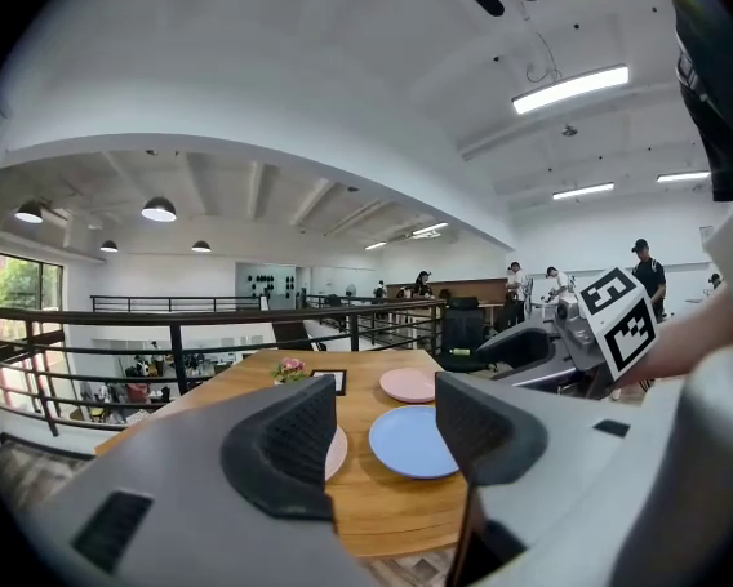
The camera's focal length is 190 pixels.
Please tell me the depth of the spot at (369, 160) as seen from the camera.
1.606 m

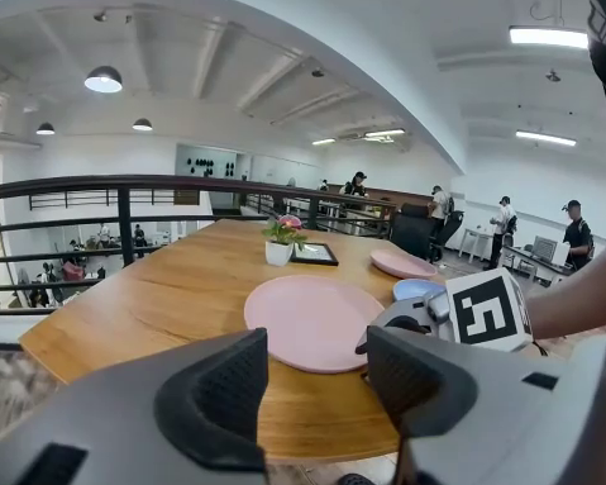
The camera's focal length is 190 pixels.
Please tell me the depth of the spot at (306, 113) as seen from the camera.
4.697 m

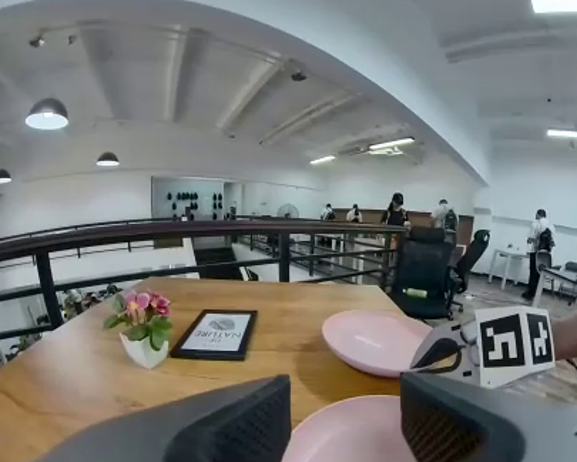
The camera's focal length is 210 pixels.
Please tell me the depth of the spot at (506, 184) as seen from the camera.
3.015 m

